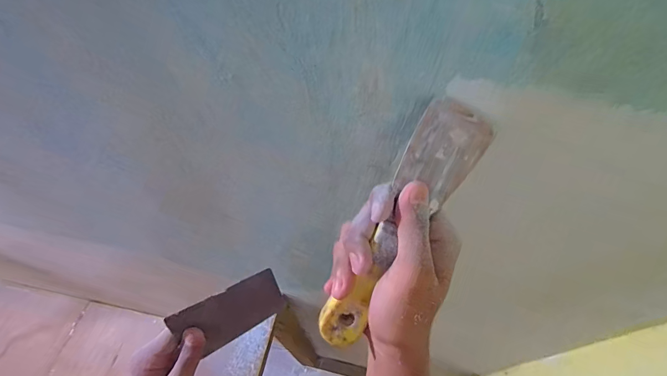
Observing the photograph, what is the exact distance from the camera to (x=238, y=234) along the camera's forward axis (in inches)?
20.32

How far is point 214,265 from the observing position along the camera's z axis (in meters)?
0.561

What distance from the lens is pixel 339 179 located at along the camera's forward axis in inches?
13.12

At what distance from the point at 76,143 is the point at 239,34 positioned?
1.111 metres

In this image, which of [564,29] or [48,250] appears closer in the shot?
[564,29]

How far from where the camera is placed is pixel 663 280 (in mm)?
402

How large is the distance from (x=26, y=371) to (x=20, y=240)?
0.906m

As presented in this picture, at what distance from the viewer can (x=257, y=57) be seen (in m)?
0.234

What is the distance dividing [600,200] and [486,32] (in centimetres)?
41.7

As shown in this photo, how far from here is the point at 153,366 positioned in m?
0.313

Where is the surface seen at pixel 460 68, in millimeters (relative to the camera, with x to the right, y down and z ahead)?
(72, -68, 204)

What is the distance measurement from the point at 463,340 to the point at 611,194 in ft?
1.004

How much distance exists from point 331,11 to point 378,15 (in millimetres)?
26

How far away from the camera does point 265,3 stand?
0.652ft

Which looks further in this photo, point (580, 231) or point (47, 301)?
point (47, 301)

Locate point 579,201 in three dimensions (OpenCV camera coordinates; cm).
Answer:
(34.3, 1.9, 49.7)

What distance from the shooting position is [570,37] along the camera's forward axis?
0.580 feet

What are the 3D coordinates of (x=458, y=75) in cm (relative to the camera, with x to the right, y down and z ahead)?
(7.3, -6.6, 20.9)

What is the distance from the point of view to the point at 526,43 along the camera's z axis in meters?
0.183

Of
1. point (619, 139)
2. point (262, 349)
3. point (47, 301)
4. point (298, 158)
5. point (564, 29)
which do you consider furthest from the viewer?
point (47, 301)

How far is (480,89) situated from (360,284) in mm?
150

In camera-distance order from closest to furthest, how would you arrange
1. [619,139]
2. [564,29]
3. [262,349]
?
[564,29] → [619,139] → [262,349]

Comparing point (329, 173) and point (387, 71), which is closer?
point (387, 71)
